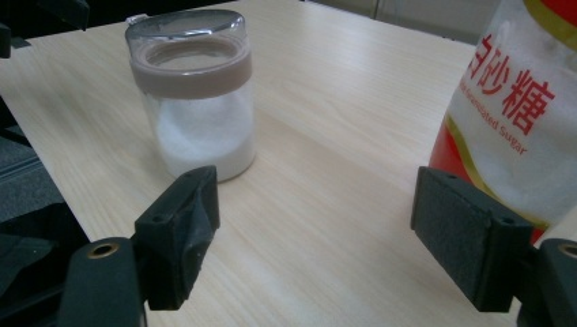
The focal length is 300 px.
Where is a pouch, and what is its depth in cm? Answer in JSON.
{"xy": [524, 116], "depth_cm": 12.7}
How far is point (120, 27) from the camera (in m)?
0.519
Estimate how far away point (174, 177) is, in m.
0.236
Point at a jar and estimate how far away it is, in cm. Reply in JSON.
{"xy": [198, 94], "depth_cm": 18.1}
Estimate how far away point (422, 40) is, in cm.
50.1
